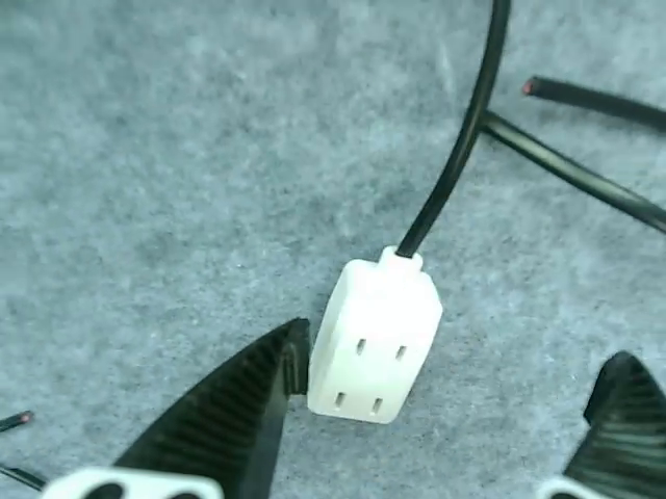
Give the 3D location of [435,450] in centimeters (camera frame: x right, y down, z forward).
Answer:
(3.5, 7.8, 18.3)

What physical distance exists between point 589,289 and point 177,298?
0.430 ft

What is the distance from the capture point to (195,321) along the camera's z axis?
6.06 inches

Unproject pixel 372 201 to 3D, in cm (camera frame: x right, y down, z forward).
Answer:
(0.7, -1.4, 13.5)

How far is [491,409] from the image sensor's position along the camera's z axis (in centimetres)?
17.3

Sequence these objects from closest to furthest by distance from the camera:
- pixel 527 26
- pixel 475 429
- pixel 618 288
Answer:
1. pixel 527 26
2. pixel 618 288
3. pixel 475 429

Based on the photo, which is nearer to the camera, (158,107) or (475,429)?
(158,107)

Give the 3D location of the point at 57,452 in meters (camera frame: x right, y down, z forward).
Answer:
(-0.112, 0.079, 0.181)

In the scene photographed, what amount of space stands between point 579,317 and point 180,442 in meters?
0.128

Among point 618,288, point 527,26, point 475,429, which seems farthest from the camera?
point 475,429

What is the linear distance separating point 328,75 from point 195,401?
0.272ft

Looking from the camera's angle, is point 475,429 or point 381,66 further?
point 475,429

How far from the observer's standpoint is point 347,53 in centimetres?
11.7

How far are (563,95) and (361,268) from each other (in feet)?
0.222

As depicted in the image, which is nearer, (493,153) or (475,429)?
(493,153)

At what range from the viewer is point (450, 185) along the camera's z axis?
0.126 m

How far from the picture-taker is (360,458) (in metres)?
0.185

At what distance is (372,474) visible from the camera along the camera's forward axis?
0.189 metres

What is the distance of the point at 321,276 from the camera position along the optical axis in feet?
0.481

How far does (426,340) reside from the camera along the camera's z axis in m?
0.133

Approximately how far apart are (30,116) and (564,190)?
0.480 ft

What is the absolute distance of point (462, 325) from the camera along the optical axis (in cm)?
15.6

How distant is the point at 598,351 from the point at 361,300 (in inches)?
3.59
